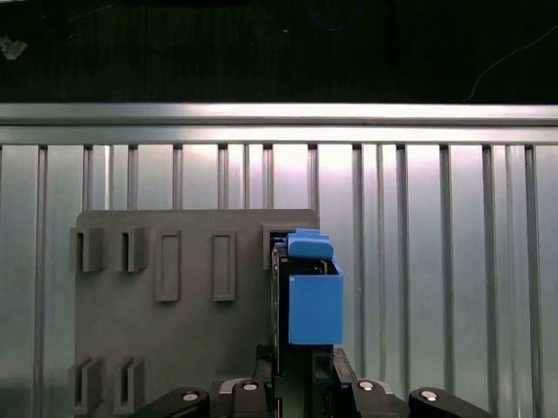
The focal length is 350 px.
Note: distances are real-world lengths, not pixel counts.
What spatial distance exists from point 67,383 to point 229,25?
113.2 cm

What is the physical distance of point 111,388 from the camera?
284 mm

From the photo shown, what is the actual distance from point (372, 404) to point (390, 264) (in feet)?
0.726

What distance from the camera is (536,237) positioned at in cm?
31.1

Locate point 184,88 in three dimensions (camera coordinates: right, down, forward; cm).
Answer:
(-30.8, -40.6, 111.5)

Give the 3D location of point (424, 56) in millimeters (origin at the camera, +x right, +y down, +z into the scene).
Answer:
(485, -527, 1146)

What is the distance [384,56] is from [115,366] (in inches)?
46.37

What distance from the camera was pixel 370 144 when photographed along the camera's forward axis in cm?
30.8

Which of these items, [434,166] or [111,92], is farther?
[111,92]

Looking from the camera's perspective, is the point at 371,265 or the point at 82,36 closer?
the point at 371,265

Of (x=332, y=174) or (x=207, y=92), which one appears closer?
(x=332, y=174)

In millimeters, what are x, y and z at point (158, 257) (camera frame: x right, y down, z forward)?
(-99, 36, 283)

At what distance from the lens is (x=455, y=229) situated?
12.13 inches

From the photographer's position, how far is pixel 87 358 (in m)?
0.284

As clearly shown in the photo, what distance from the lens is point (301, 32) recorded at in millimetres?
1133

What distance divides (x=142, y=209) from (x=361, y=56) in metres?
1.061

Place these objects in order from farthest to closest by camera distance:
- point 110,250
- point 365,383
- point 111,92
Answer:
point 111,92
point 110,250
point 365,383

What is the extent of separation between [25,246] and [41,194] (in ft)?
0.153

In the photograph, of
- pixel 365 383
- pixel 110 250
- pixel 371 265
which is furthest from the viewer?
pixel 371 265

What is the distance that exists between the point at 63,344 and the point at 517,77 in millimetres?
1437

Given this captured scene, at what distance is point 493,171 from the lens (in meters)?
0.310

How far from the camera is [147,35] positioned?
1117 millimetres

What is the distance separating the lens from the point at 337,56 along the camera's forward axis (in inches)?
44.62
